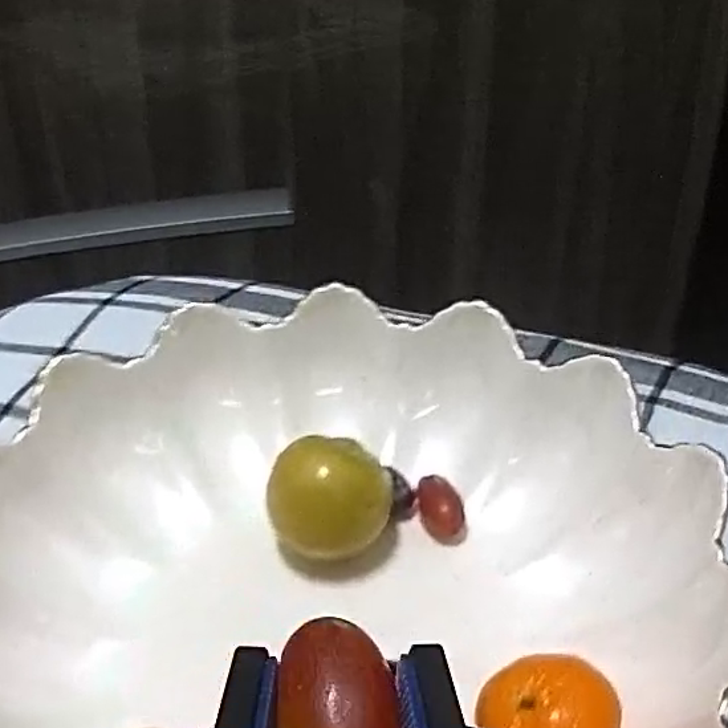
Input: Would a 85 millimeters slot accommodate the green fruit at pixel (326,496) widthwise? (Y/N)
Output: Y
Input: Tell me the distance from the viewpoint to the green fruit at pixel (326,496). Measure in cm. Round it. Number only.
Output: 29
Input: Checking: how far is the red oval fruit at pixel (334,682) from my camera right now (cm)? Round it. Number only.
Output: 11
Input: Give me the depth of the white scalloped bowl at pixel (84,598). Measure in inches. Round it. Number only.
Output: 12
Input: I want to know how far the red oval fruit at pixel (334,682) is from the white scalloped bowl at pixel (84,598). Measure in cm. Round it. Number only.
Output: 21
